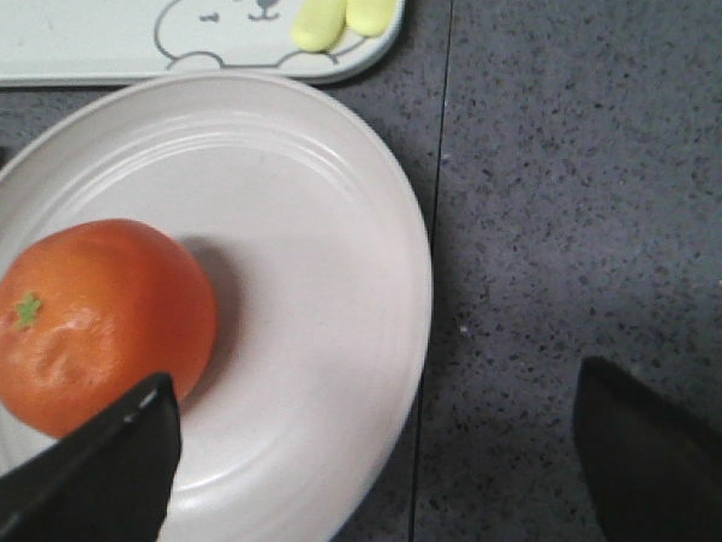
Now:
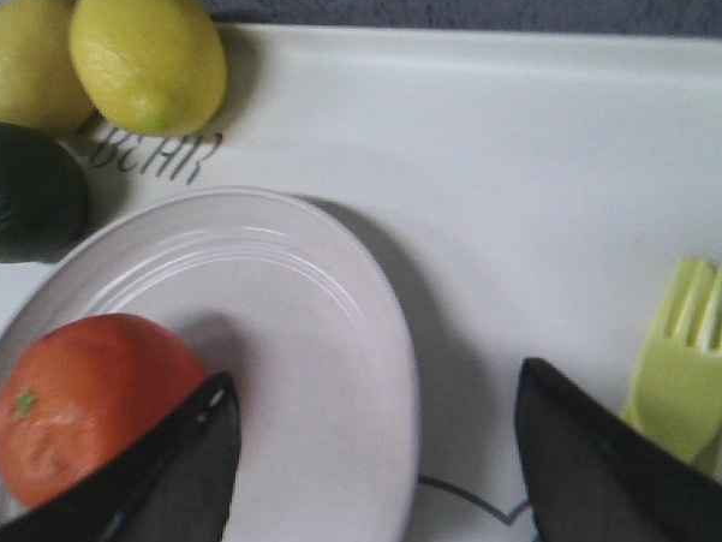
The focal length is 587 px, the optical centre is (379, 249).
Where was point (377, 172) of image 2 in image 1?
out of view
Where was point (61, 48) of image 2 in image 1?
out of view
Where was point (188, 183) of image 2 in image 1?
out of view
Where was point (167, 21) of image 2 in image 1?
out of view
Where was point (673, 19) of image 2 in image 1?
out of view
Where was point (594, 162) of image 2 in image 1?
out of view
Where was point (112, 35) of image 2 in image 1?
out of view
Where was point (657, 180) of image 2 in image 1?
out of view
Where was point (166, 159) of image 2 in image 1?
out of view
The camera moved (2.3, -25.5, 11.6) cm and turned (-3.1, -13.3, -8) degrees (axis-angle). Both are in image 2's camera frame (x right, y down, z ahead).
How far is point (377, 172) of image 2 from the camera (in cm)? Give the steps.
Match in image 1: out of view, so can't triangulate
Depth ≈ 23.9 cm
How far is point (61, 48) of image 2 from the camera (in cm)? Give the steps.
Match in image 1: out of view, so can't triangulate
Depth ≈ 28.9 cm
